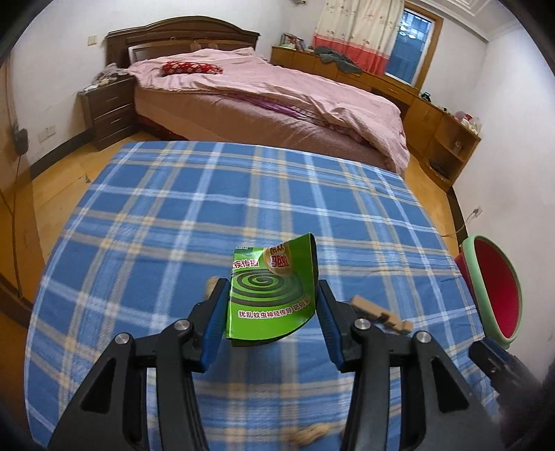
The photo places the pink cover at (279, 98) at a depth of 32 in.
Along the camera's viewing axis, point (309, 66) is 98 in out.
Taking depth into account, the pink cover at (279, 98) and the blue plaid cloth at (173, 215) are 33 in apart.
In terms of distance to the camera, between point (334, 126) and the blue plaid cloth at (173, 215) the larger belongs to point (334, 126).
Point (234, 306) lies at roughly 4 in from the camera.
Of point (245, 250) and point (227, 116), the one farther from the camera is point (227, 116).
